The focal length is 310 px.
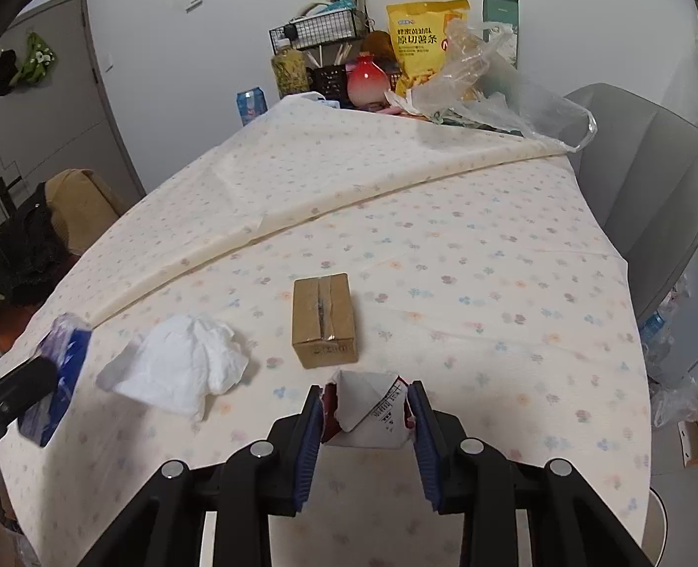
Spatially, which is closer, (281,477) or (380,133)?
(281,477)

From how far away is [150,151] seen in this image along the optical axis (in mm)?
1289

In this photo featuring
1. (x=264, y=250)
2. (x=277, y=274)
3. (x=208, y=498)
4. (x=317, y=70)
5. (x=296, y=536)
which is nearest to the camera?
(x=208, y=498)

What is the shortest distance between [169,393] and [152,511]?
4.11 inches

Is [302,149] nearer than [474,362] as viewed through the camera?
No

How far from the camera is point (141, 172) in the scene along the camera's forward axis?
1416 millimetres

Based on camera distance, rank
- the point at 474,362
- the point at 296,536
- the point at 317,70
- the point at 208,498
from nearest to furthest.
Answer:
the point at 208,498 < the point at 296,536 < the point at 474,362 < the point at 317,70

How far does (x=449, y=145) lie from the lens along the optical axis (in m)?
0.389

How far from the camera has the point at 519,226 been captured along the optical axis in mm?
236

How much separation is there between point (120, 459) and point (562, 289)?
1.066 ft

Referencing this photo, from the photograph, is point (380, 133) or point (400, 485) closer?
point (400, 485)

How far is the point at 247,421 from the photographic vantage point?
147mm

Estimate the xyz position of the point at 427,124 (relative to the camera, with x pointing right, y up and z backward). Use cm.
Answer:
(12.1, 25.6, -42.8)

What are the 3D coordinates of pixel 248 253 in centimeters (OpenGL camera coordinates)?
(-8.8, 2.8, -25.8)

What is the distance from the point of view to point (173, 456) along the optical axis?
0.133 metres

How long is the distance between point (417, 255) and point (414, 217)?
2.05 inches

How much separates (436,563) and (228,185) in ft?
1.438

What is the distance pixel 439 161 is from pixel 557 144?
0.190m

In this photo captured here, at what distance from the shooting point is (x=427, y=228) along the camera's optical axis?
0.246 meters

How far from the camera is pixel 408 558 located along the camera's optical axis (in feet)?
0.284

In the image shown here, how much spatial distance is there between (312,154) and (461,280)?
320mm

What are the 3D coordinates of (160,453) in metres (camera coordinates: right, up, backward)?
(-0.114, -0.097, -0.134)

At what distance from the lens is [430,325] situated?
6.89 inches
